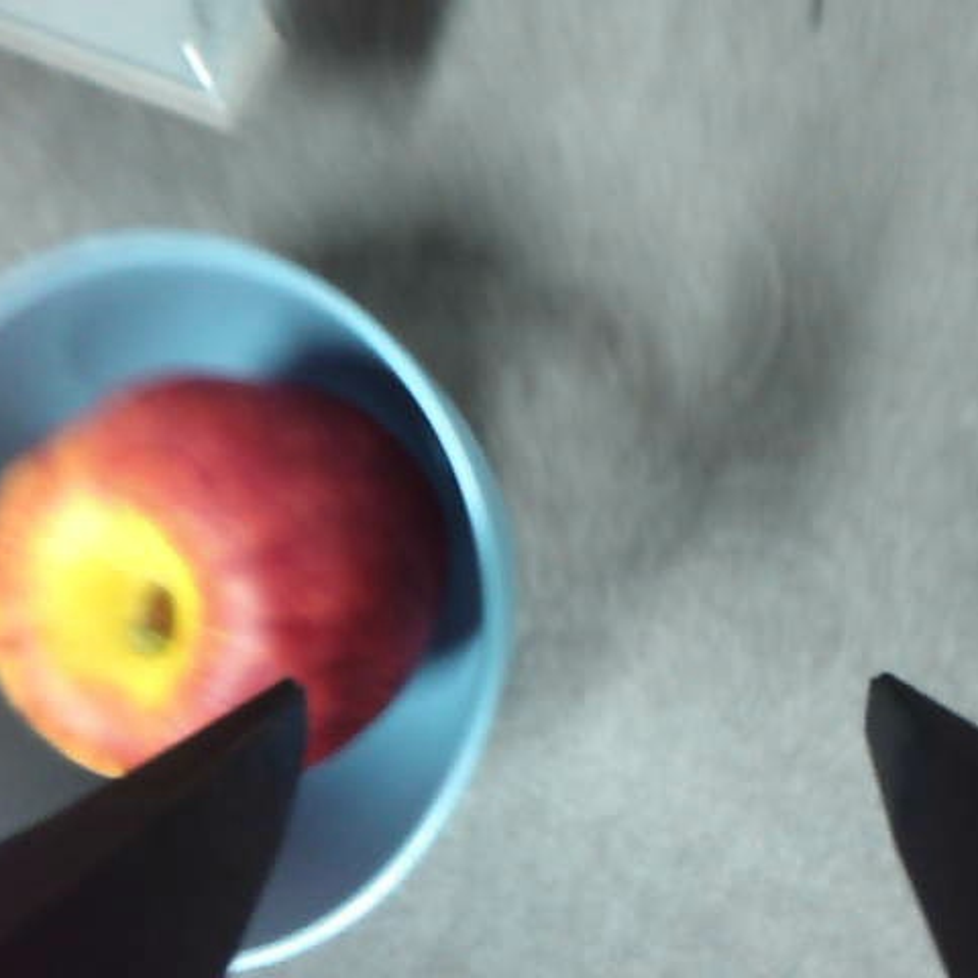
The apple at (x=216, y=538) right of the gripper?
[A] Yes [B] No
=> [B]
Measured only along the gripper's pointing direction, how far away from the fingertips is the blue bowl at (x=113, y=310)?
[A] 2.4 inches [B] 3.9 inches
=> [A]
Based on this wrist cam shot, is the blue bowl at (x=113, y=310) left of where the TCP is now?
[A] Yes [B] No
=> [A]
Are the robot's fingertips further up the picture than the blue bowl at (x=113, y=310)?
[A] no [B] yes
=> [A]
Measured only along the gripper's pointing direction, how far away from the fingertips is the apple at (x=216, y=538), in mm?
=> 19 millimetres
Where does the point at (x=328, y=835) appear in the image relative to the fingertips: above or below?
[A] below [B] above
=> [A]
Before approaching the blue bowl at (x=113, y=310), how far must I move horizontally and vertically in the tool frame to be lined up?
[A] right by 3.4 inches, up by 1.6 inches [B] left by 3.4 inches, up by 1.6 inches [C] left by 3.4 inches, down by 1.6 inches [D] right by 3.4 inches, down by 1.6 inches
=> [B]
